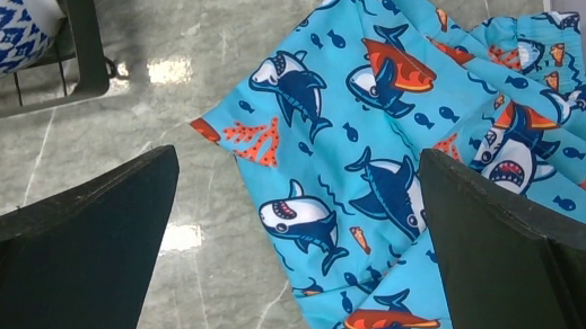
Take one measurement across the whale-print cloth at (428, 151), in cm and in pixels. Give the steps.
True size ≈ 29.4 cm
Endpoints: (290, 281), (575, 13)
Apparent size = √((575 − 290)² + (281 − 13)²) = 391 px
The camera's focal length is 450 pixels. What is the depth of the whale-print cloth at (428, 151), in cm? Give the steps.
Depth = focal length × true size ÷ apparent size = 450 × 29.4 ÷ 391 = 33.8 cm
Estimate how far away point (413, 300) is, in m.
0.324
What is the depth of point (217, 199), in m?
0.371
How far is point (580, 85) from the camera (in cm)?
31.8
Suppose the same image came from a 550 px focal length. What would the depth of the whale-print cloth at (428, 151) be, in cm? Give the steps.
Depth = focal length × true size ÷ apparent size = 550 × 29.4 ÷ 391 = 41.4 cm
